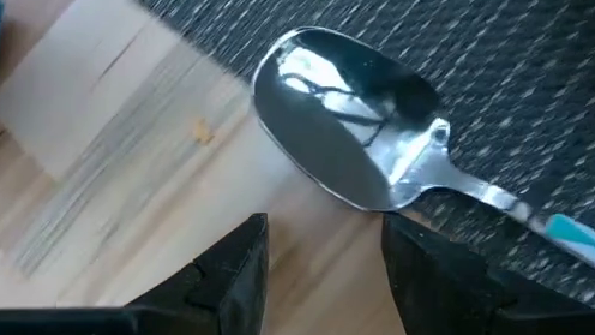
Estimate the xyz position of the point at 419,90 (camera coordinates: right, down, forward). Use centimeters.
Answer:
(3.7, -2.3, 11.9)

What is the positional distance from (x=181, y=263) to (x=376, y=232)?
0.206 ft

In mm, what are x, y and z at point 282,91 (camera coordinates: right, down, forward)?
(-5, -24, 124)

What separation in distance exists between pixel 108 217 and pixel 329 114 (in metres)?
0.08

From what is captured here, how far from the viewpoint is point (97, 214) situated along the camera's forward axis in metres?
0.13

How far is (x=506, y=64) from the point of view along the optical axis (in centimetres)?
12.0

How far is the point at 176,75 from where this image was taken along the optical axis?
135 millimetres

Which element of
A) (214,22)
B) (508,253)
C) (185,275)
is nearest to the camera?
(185,275)

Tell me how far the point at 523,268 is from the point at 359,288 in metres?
0.05

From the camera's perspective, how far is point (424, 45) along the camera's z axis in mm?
124

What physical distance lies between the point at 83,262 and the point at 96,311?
11.0 centimetres

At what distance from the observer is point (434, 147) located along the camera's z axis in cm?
11.7

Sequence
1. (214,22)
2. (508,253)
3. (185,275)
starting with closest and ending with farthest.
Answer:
1. (185,275)
2. (508,253)
3. (214,22)

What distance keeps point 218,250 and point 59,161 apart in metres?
0.09

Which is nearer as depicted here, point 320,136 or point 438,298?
point 438,298

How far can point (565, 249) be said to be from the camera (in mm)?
109

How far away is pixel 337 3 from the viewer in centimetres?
13.0

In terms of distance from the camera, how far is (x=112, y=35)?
0.14 m

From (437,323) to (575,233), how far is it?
6.2 centimetres

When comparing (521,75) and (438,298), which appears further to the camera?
(521,75)

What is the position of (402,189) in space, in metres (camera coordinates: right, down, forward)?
(0.031, 0.006, 0.116)

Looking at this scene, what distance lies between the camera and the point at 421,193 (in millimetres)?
116

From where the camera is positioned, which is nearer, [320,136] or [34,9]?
[320,136]
